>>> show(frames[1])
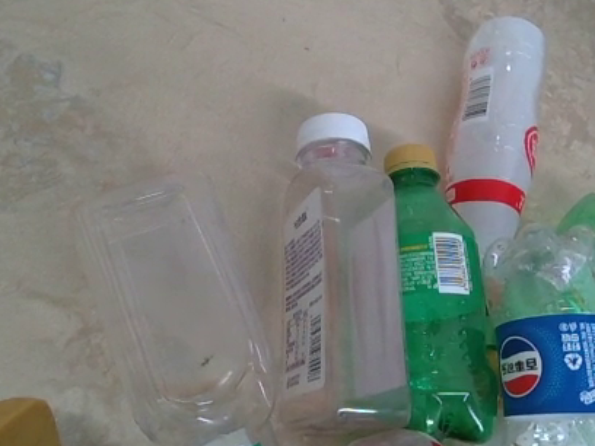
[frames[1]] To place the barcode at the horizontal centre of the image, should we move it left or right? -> Left
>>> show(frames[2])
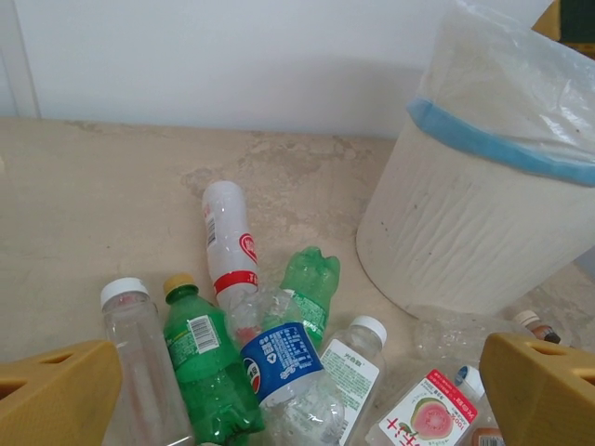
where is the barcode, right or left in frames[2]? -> Left
